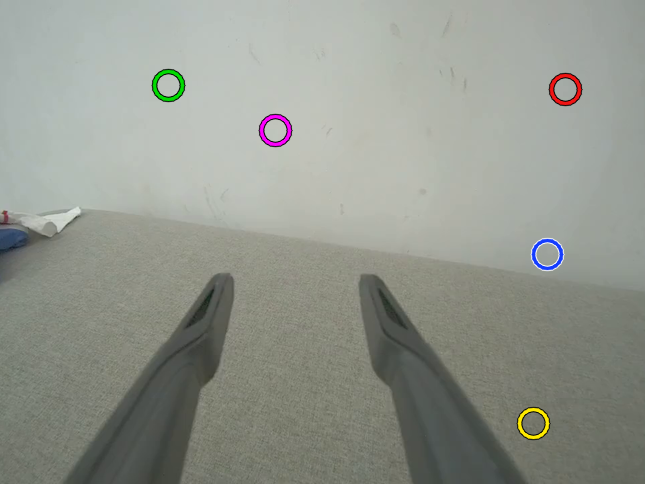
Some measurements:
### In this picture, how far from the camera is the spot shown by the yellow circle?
22.8 cm

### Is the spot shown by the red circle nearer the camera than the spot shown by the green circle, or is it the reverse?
the spot shown by the red circle

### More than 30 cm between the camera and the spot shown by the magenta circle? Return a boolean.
true

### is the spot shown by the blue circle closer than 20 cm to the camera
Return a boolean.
false

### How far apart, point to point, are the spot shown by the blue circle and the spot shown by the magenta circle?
45.6 cm

